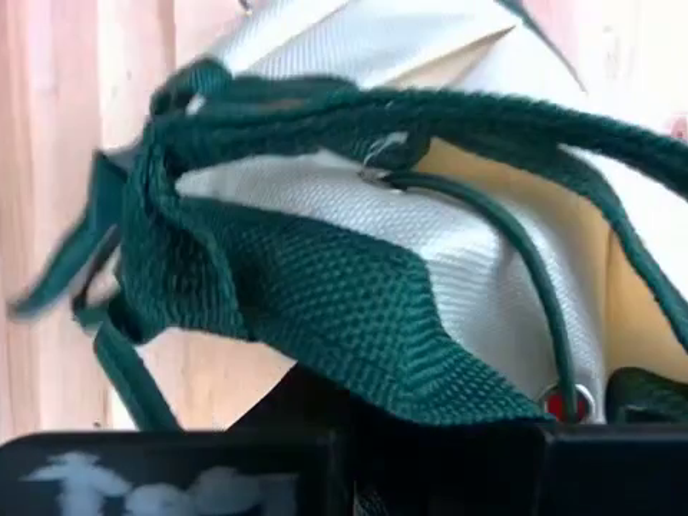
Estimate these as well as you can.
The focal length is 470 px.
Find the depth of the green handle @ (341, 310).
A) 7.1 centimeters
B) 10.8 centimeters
A) 7.1 centimeters

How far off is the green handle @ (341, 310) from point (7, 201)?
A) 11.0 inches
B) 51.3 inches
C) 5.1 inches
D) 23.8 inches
A) 11.0 inches

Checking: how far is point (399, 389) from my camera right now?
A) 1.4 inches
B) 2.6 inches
B) 2.6 inches

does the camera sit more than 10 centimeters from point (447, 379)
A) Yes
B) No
B) No

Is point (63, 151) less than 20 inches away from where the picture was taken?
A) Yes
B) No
A) Yes

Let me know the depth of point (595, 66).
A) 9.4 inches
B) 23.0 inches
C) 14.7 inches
A) 9.4 inches

